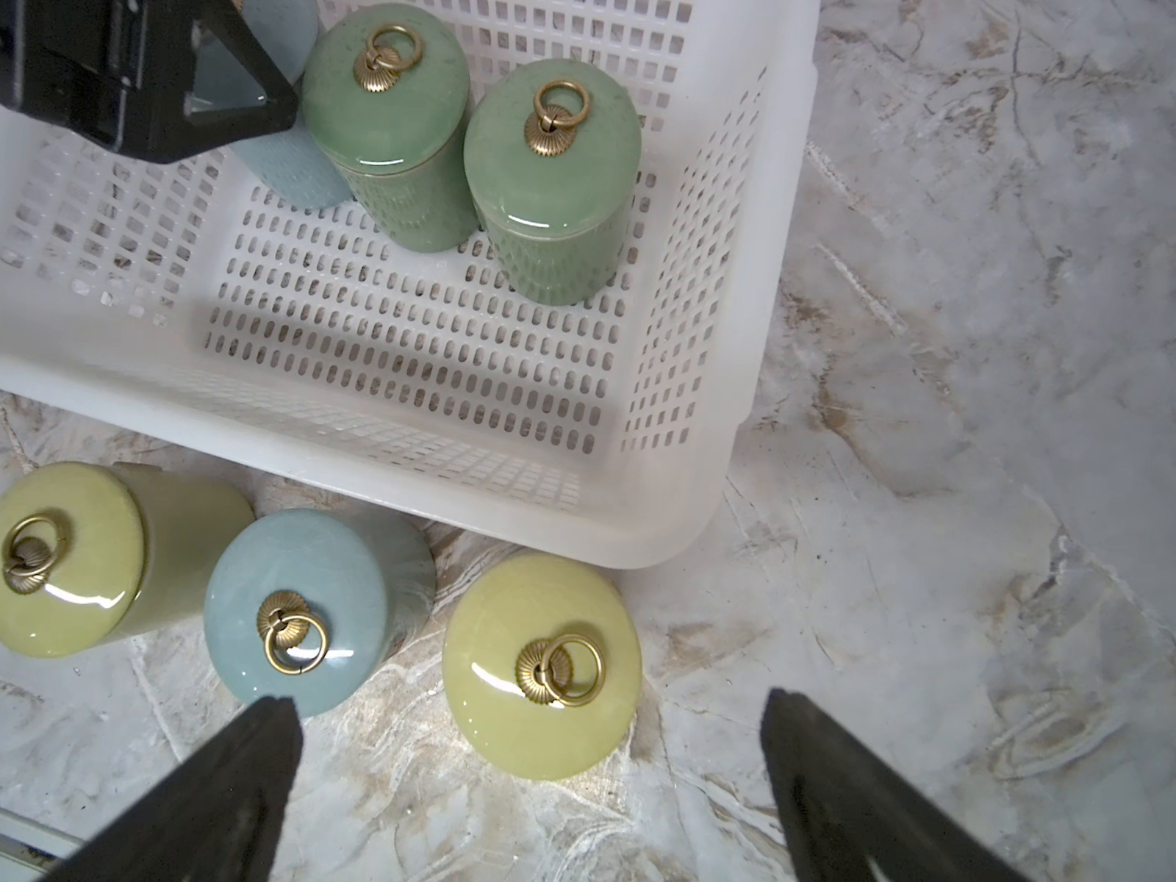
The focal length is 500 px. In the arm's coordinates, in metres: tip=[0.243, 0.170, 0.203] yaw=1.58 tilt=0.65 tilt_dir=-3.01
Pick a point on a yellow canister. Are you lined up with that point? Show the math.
Yellow canister: at (541, 611)
Where the gripper would land if it went straight down: (558, 630)
Gap right in the image ≈ -0.007 m
Gap up in the image ≈ 0.006 m
Image right, in the arm's axes = (cos(yaw), sin(yaw)) = (cos(1.58), sin(1.58)) = (-0.009, 1.000)
Image up, in the arm's axes = (-sin(yaw), cos(yaw)) = (-1.000, -0.009)
Move = gap right * image right + gap up * image up = -0.007 * (-0.009, 1.000) + 0.006 * (-1.000, -0.009) = (-0.006, -0.007) m
Target = tip + move = (0.243, 0.170) + (-0.006, -0.007) = (0.237, 0.163) m
Length of the move = sqrt((-0.006)^2 + (-0.007)^2) = 0.009 m
Lined up (within 0.02 m)? 0.009 < 0.02, so yes
